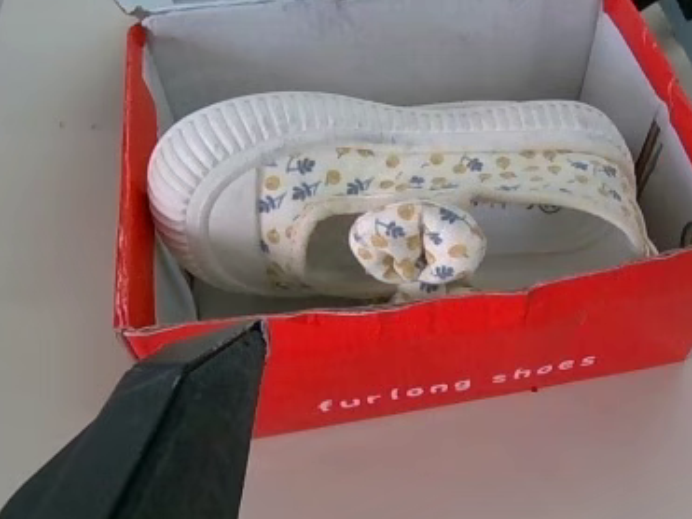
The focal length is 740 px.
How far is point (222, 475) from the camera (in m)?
0.083
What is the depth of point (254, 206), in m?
0.264
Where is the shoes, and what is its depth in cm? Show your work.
Pixel: (401, 206)
Edges: (149, 190), (636, 205)
Size in the image = √((636 - 149)² + (205 - 190)²) = 487 px
Real size ≈ 17.9 cm
Distance from the camera = focal length · real size / size in the image = 740 · 17.9 / 487 = 27.2 cm
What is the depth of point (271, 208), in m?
0.264
